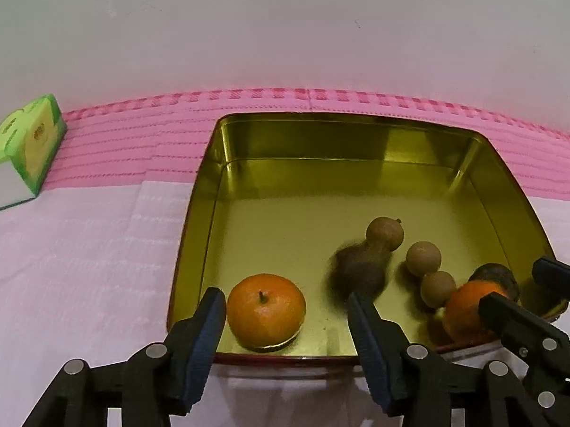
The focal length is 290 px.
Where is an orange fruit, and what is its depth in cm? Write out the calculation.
Pixel: (266, 304)
Opposite edges: (258, 274), (274, 346)
Span in the image = sqrt((274 - 258)**2 + (346 - 274)**2) = 74 px
Physical span ~ 3.8 cm
Depth = focal length * physical span / span in the image = 290 * 3.8 / 74 = 14.9 cm
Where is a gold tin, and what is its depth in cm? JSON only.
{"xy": [287, 187], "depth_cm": 23.0}
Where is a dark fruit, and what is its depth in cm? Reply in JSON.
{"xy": [495, 273], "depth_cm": 14.9}
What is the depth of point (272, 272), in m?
0.183
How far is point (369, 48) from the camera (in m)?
0.286
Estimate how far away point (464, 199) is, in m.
0.226
